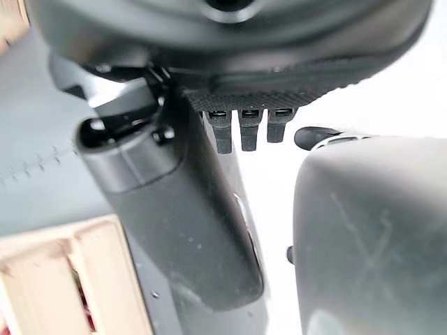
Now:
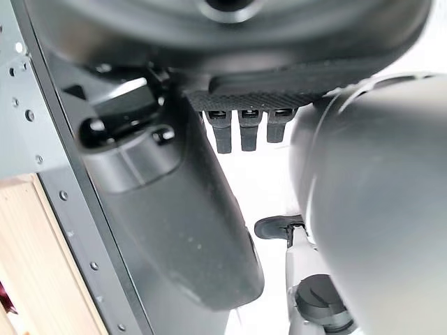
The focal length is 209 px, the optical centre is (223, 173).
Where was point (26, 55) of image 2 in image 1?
hidden
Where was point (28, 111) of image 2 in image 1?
hidden
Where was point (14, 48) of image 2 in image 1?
hidden
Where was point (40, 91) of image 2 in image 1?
hidden
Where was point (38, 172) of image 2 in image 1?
hidden
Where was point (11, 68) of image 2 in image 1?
hidden
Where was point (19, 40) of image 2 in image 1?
hidden
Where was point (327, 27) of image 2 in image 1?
on the gripper
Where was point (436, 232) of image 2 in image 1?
out of view
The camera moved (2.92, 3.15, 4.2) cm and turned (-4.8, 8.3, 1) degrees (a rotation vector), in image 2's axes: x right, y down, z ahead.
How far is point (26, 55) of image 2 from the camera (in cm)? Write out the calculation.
Match in image 1: hidden, so can't triangulate
Estimated depth ~ 21.9 cm
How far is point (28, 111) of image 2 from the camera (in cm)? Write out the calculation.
Match in image 1: hidden, so can't triangulate
Estimated depth ~ 21.4 cm
